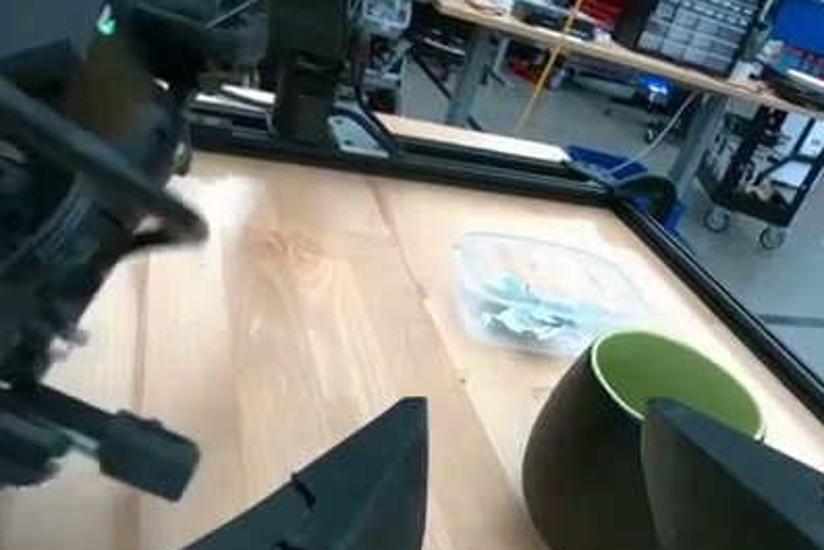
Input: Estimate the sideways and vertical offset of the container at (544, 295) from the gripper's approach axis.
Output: 5.3 centimetres right, then 12.9 centimetres down
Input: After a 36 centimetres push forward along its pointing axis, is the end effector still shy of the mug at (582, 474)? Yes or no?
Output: no
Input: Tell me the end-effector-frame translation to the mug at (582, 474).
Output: 4.0 centimetres right, then 11.8 centimetres down, then 15.8 centimetres forward
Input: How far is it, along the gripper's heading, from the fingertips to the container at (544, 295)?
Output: 42.7 centimetres
